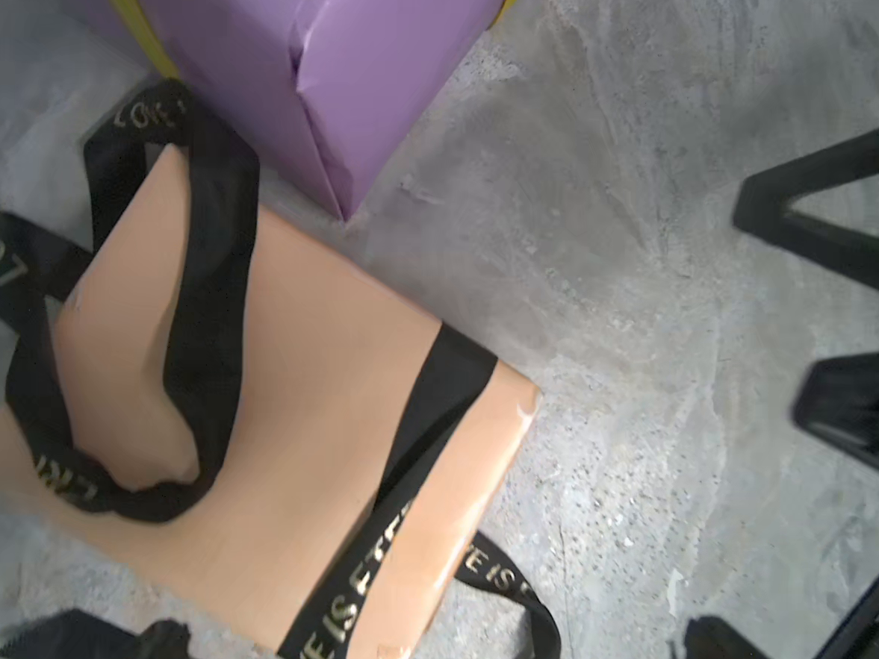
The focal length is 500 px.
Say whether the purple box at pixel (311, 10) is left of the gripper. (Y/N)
Y.
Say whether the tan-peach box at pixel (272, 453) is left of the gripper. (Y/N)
Y.
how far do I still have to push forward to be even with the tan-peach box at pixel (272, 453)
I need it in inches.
3 inches.
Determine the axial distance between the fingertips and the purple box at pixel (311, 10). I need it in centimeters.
8 centimeters.
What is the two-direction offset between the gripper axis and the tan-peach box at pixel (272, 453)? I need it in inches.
2 inches left, 1 inch down.
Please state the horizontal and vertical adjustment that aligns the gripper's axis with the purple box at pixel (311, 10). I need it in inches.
Go 1 inch left and 4 inches up.
